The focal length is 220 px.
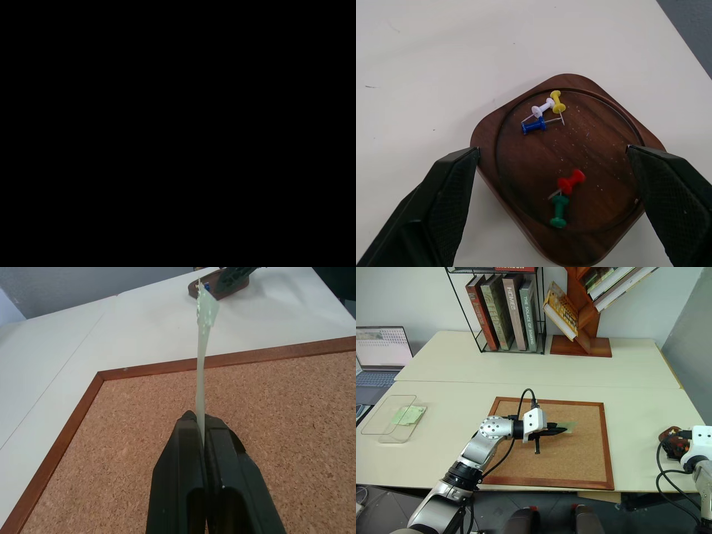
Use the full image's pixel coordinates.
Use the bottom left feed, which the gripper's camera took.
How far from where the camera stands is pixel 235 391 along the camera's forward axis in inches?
7.36

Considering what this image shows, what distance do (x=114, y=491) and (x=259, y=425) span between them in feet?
0.375

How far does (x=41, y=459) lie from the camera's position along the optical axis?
8.82 inches

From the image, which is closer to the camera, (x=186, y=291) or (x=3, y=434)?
(x=3, y=434)

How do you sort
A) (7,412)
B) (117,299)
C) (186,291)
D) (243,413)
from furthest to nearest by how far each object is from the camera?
1. (117,299)
2. (186,291)
3. (7,412)
4. (243,413)

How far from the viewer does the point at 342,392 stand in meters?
0.156

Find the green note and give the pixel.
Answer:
(201,361)

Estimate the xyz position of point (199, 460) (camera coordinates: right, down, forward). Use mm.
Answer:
(6, 17, 65)

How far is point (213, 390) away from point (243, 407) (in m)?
0.035

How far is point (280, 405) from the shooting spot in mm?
164

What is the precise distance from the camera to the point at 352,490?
115 millimetres

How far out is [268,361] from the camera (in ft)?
0.659

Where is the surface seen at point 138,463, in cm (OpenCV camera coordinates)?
(-3.0, 4.7, 16.6)

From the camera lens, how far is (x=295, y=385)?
6.82 inches

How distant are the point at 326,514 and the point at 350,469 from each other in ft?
0.101

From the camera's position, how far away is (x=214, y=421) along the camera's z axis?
8.2 centimetres

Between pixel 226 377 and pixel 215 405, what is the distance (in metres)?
0.035

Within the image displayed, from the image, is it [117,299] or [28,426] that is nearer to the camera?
[28,426]
